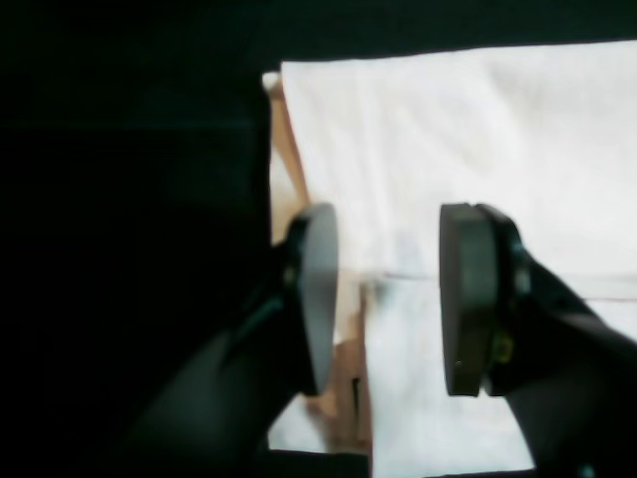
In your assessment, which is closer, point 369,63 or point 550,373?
point 550,373

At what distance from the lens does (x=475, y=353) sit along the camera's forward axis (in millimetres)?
86

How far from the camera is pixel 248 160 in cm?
17.6

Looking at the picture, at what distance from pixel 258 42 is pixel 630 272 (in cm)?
15.5

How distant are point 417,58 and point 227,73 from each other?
69 millimetres

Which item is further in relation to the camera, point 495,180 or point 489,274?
point 495,180

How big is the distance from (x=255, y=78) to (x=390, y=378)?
0.12 m

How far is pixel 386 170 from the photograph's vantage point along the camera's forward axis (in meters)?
0.16

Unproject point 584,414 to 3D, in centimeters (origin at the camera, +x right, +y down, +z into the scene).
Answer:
(4.0, 2.7, 6.2)

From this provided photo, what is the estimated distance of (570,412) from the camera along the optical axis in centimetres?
6.5

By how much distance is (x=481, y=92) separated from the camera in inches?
5.81

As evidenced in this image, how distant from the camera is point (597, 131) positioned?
0.14m

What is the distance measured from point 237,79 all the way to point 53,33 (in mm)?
72

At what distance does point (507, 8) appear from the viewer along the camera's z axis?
0.471 feet

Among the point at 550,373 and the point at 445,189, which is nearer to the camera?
the point at 550,373

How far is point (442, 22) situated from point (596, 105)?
59mm

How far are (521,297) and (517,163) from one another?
0.09 meters

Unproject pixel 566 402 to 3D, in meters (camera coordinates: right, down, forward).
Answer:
(0.040, 0.026, 0.066)

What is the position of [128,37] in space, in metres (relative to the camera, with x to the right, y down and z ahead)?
(-0.067, -0.073, 0.181)

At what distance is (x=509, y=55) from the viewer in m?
0.14

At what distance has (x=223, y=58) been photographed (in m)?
0.17
